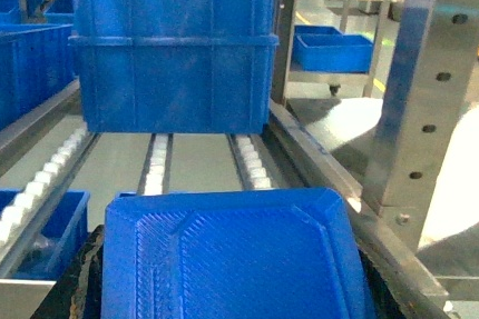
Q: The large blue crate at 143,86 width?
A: 16.2 centimetres.
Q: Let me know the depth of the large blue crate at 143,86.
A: 78.5 centimetres.
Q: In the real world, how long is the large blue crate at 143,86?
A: 32.2 centimetres.
